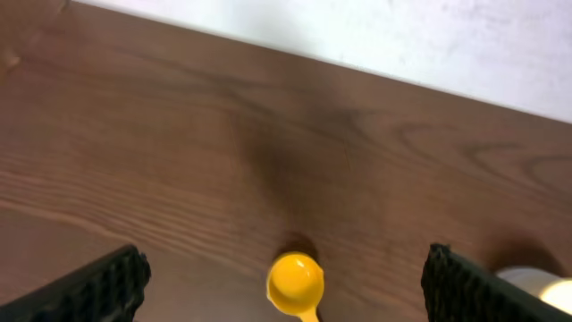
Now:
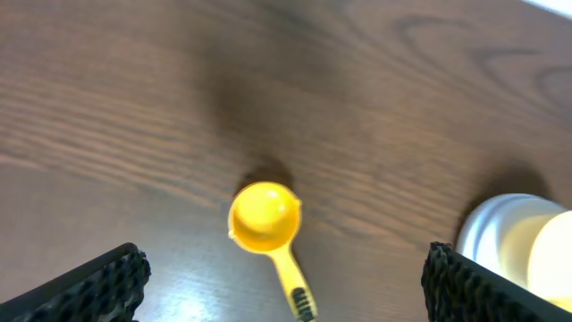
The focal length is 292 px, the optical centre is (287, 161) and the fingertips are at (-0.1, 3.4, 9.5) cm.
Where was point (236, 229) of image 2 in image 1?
[271, 293]
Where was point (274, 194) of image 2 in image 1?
[302, 263]
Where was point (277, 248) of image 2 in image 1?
[305, 311]
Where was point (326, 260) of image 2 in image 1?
out of view
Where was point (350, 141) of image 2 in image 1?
[364, 221]
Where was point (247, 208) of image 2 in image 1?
[280, 275]
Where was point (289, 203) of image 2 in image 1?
[314, 271]
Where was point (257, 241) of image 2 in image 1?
[289, 304]
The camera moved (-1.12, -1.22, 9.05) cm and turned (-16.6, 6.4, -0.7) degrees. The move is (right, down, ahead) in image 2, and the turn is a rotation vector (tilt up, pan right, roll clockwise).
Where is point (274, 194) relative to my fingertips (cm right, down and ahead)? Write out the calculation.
Match in image 1: (302, 263)
Lens distortion: small, but the shift is too small to rely on once the turn is undone
Estimated depth ≈ 27.9 cm
Right of the camera = (x - centre x) · depth / focal length = (274 - 287) · 27.9 / 292 = -1.2 cm
Down from the camera = (y - centre y) · depth / focal length = (194 - 161) · 27.9 / 292 = 3.2 cm
Offset = (right, down, depth) - fingertips = (-1.2, 3.2, 27.9) - (-0.1, 3.4, 9.5) = (-1.1, -0.2, 18.4) cm
If I closed now, would that point be between the fingertips? no
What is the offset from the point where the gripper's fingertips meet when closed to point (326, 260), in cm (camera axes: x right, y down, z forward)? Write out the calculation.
Match in image 1: out of view, so can't triangulate
Estimated depth ≈ 30.1 cm
Right of the camera = (x - centre x) · depth / focal length = (326 - 287) · 30.1 / 292 = 4.0 cm
Down from the camera = (y - centre y) · depth / focal length = (260 - 161) · 30.1 / 292 = 10.2 cm
Offset = (right, down, depth) - fingertips = (4.0, 10.2, 30.1) - (-0.1, 3.4, 9.5) = (4.1, 6.8, 20.6) cm
If I closed now, would that point be between the fingertips? no
